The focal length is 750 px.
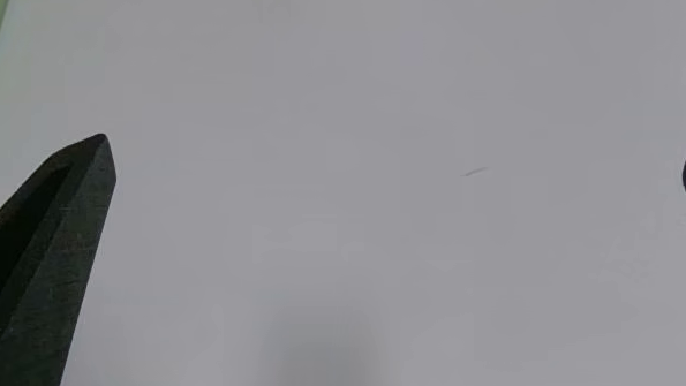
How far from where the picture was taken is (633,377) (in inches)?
10.63

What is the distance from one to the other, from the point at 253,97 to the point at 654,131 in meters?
0.185

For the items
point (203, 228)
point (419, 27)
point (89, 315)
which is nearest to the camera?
point (89, 315)

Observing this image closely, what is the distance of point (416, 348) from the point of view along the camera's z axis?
0.261 metres

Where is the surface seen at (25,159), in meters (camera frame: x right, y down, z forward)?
(-0.117, -0.012, 0.274)

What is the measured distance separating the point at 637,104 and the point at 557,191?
7.6 cm

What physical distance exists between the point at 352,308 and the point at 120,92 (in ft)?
0.421

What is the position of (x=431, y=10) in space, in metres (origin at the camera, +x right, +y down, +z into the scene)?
(0.043, -0.089, 0.365)

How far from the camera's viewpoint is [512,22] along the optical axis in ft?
1.220

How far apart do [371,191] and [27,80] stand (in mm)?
144

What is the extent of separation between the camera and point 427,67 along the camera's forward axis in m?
0.342

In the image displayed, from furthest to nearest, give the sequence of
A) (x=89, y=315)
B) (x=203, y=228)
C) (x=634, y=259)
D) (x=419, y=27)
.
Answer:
1. (x=419, y=27)
2. (x=634, y=259)
3. (x=203, y=228)
4. (x=89, y=315)

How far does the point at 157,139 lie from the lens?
0.952 feet

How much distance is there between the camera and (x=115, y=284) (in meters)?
0.253

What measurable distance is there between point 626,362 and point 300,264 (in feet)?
0.407

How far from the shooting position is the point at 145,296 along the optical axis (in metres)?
0.253

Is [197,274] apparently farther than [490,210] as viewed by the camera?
No

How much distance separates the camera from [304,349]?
0.253 meters

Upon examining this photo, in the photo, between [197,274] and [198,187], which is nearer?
[197,274]

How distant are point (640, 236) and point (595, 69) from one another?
0.095 meters

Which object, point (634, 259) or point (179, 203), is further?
point (634, 259)

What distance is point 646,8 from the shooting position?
0.399 metres

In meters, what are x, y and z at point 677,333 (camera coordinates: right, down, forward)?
(0.127, 0.053, 0.285)
